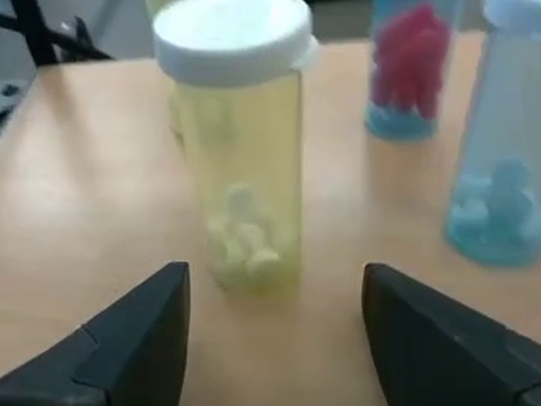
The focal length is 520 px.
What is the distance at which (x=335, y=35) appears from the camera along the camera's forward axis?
81.63 inches

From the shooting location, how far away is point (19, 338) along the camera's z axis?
10.9 cm

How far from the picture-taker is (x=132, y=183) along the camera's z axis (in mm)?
147

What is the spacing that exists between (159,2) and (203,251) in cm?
6.8

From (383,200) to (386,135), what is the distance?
0.028m

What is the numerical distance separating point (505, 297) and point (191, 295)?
0.220 feet

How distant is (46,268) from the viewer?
124 millimetres

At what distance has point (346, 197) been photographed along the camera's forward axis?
5.34 inches

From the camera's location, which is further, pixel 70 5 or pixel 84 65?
pixel 70 5

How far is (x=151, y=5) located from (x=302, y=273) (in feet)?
0.271

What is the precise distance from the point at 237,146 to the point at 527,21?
0.052 meters

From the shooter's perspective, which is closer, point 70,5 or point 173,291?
point 173,291

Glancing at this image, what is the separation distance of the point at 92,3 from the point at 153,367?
2.697 metres

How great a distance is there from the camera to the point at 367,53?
19.0cm

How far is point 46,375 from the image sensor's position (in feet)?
0.197

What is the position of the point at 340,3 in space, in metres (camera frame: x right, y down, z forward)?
(0.306, -0.885, 2.296)

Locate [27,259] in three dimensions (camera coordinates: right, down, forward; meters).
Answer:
(-0.062, 0.014, 0.127)

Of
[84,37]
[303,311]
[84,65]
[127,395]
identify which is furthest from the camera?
[84,37]

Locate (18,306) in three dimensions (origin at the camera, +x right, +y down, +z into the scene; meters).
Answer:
(-0.059, 0.024, 0.116)

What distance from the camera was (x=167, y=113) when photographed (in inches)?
6.80

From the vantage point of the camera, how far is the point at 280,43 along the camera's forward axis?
0.258 feet

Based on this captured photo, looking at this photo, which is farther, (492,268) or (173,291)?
(492,268)

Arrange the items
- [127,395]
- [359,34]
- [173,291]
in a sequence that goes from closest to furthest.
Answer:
[127,395] → [173,291] → [359,34]
